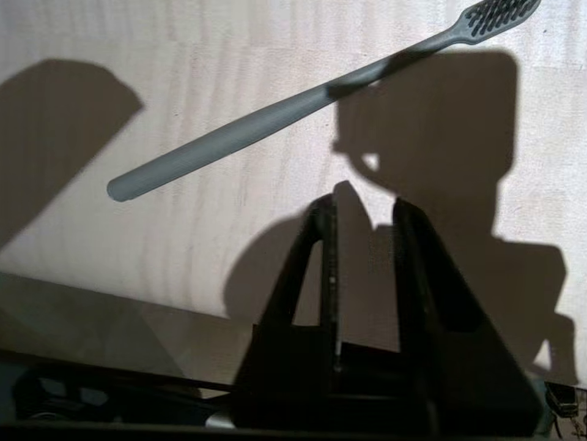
Which one's further back, the spot at (299, 78) or the spot at (203, 209)? Tell me briefly. -> Looks like the spot at (203, 209).
Which one's further back, the spot at (567, 71) or the spot at (284, 199)? Tell me briefly. -> Looks like the spot at (284, 199).
What depth does the camera see the toothbrush at (304, 105) at in cm? Tell me briefly. -> Approximately 15.2 centimeters.
How far into the scene is the spot at (485, 274), counting from the camera in cm? Tell me briefly. -> 14.7 centimeters or so.
Give me the depth of the spot at (582, 291). Report lengths in cm. Tell me briefly. -> Roughly 13.7 centimeters from the viewpoint.
please estimate depth for the spot at (465, 264)
Report lengths in cm. Tell me briefly. -> Maybe 14.9 centimeters.
